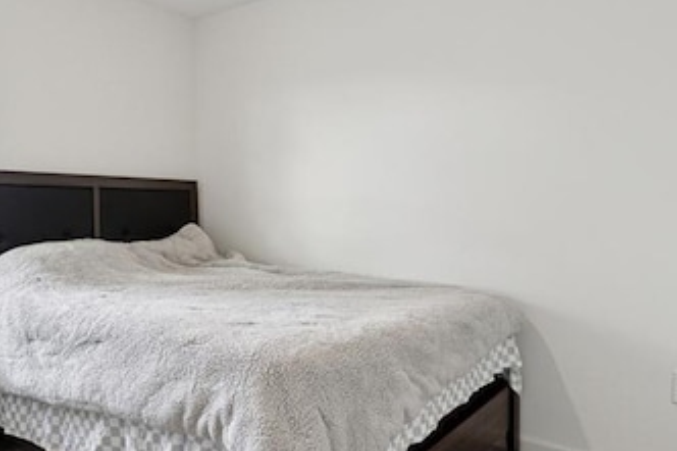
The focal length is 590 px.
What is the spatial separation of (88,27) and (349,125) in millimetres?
1570

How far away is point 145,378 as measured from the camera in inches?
64.3

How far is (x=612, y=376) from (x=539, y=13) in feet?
5.08

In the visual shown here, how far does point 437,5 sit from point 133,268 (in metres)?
1.95

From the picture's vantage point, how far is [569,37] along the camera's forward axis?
2.61 metres

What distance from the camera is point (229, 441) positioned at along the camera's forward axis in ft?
4.55

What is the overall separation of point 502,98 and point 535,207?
0.51 m

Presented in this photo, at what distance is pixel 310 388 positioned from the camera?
1.42m

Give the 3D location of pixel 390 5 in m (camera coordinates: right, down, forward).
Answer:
(0.25, -1.13, 3.07)

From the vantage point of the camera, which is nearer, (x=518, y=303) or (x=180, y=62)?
(x=518, y=303)

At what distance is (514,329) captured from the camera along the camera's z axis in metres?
2.59

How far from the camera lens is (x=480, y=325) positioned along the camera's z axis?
7.46 ft

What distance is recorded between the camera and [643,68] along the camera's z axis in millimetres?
2463

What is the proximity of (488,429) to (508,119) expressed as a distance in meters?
1.33

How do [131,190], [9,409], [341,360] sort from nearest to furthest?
[341,360] < [9,409] < [131,190]

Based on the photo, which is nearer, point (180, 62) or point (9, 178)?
point (9, 178)

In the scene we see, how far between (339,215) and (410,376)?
1.56m

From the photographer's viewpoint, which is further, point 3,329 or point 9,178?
point 9,178

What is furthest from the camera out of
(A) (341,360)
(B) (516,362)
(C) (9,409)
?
(B) (516,362)

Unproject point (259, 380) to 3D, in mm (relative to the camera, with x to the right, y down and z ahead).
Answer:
(-194, 371, 1404)

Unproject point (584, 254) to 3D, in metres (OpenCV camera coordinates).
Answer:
(0.99, 0.12, 2.59)

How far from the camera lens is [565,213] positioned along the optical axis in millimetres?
2624

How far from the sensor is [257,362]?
4.73ft
